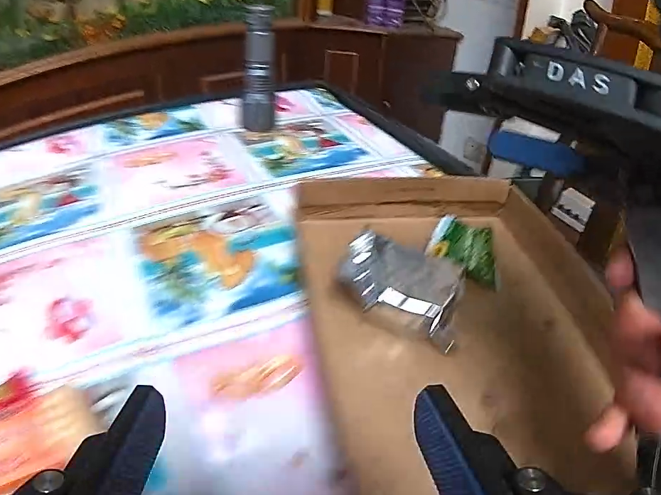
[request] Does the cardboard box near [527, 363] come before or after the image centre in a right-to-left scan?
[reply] Before
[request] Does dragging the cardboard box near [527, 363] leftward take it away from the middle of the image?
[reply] No
